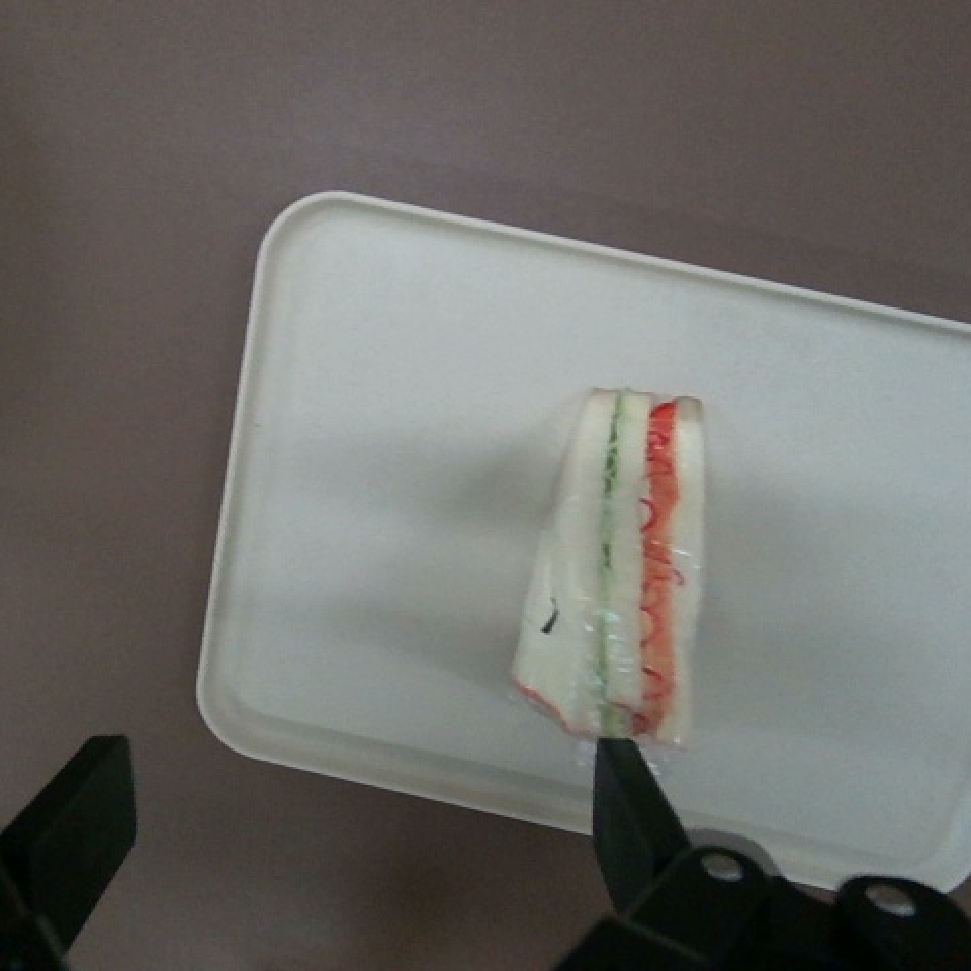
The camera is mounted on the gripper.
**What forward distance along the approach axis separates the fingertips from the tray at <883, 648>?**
about 0.177 m

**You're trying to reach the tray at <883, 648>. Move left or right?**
right

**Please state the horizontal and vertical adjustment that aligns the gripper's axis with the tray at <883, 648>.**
right by 0.215 m, down by 0.045 m

